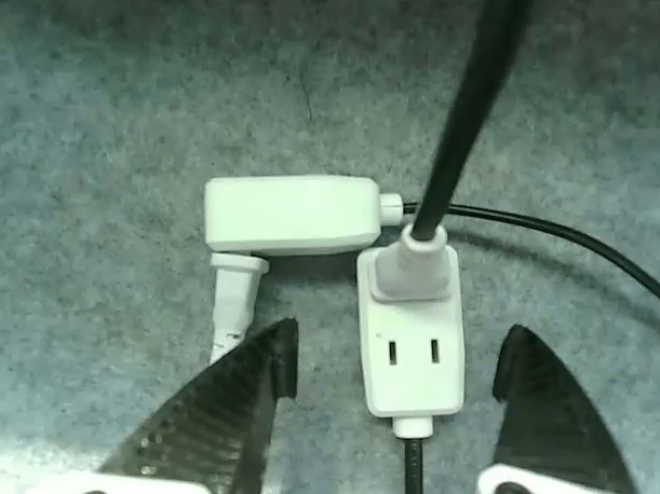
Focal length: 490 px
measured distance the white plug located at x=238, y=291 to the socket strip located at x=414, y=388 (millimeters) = 56
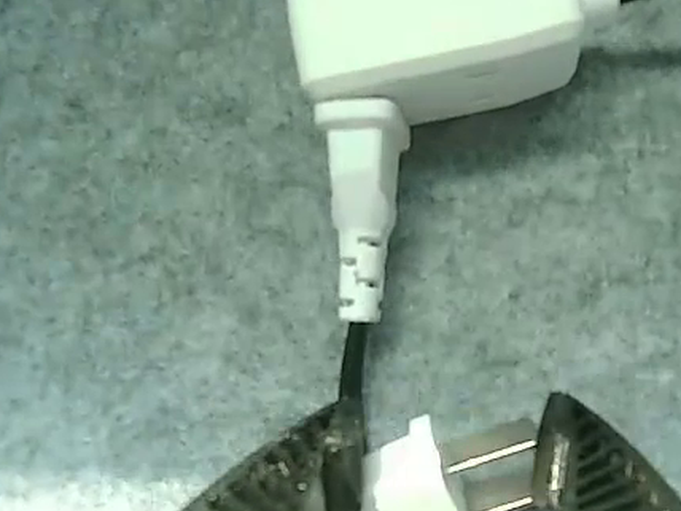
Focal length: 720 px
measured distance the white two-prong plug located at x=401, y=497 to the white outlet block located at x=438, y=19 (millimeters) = 77
